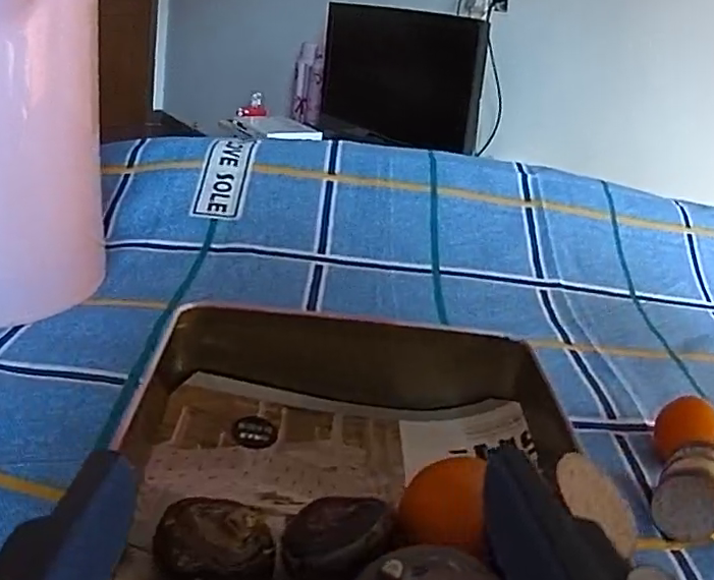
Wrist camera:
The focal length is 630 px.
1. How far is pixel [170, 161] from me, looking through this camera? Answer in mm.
That's 451 mm.
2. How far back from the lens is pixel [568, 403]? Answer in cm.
About 29.9 cm from the camera.
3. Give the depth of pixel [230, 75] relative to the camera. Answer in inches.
About 129.3 in.
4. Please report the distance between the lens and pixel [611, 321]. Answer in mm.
399 mm, roughly.
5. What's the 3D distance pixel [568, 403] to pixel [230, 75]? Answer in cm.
roughly 333.6 cm
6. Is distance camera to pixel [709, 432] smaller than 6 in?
no
